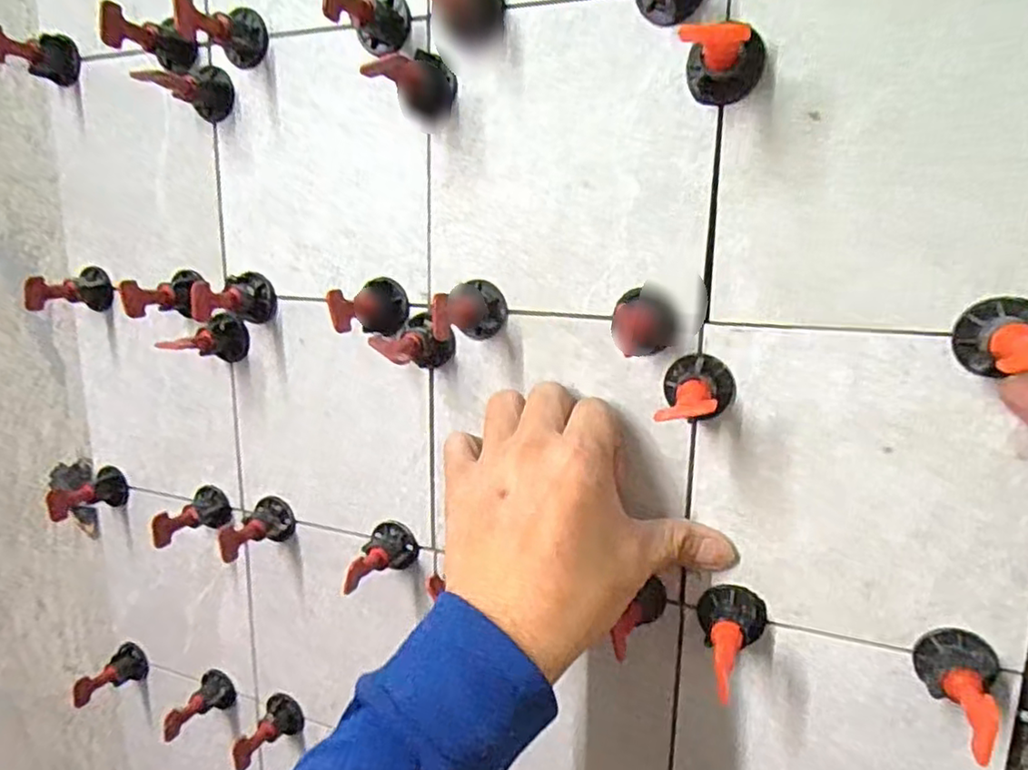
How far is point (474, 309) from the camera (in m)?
0.320
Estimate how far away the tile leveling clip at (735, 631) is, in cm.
31.1
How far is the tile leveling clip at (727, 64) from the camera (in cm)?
27.6
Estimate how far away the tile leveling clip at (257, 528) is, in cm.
42.1
